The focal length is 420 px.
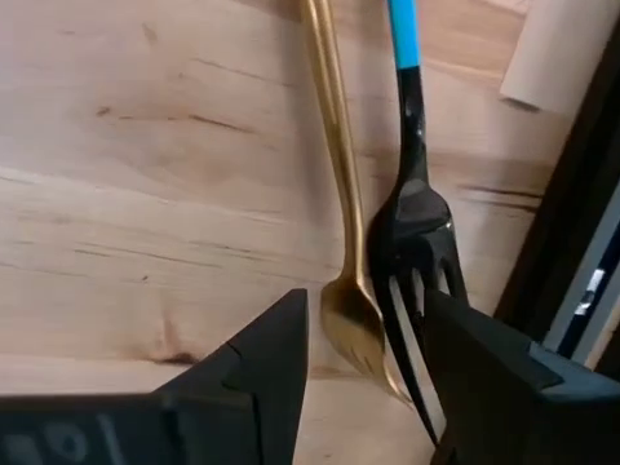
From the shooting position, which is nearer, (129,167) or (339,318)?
(129,167)

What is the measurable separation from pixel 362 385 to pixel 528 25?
105mm

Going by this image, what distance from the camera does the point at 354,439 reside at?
0.432ft

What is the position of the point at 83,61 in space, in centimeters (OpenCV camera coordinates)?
(-4.4, -3.3, 8.3)

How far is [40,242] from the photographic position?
0.093 metres

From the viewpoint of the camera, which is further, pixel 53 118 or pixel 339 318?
pixel 339 318

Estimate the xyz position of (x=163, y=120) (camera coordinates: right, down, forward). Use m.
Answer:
(-0.031, -0.023, 0.089)

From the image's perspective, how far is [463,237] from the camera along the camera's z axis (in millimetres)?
113

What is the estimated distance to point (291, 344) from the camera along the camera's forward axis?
8.0 cm

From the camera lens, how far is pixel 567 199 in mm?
108

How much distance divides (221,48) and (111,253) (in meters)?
0.051

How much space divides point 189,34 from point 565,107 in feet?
0.304

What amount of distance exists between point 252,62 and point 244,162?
21mm

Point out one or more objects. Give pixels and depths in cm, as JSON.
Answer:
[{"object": "desk", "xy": [103, 194], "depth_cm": 9.2}]

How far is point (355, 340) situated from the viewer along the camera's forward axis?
115 millimetres

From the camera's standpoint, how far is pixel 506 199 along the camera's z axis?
0.366ft

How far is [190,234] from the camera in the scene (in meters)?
0.099

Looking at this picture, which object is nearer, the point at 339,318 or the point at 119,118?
the point at 119,118
